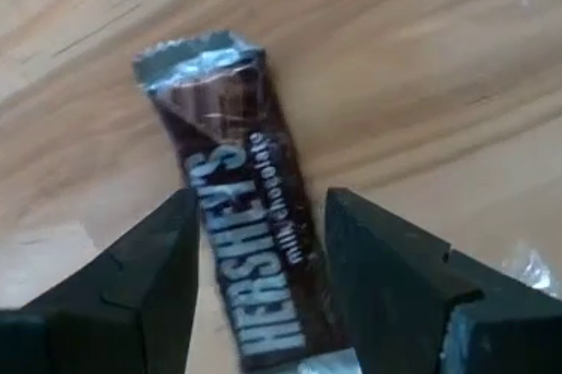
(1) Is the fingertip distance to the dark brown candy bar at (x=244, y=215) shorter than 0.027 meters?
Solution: yes
